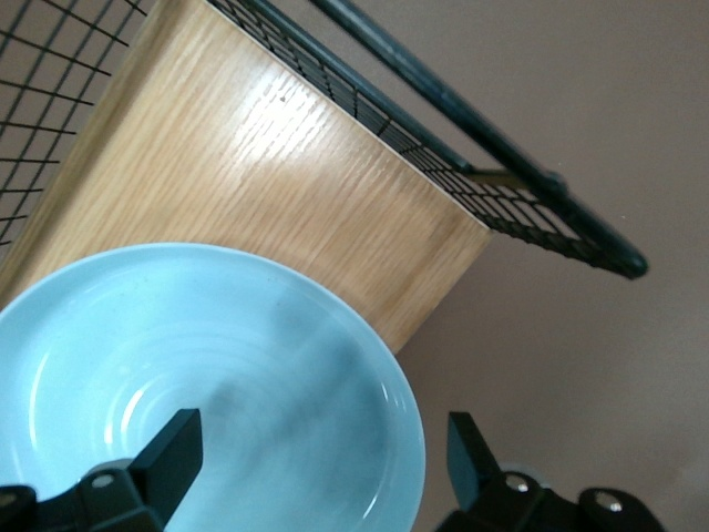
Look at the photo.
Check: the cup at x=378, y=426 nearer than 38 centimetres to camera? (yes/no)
No cup in view, so I can't say.
